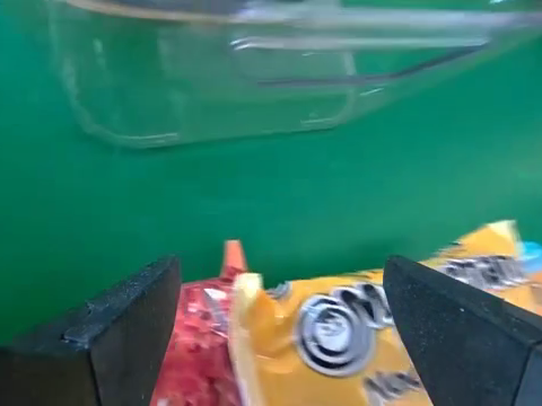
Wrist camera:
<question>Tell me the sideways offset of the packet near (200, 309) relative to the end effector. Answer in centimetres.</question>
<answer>left by 2.8 centimetres</answer>
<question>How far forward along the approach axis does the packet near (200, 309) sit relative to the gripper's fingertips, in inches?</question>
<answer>approx. 0.5 inches</answer>
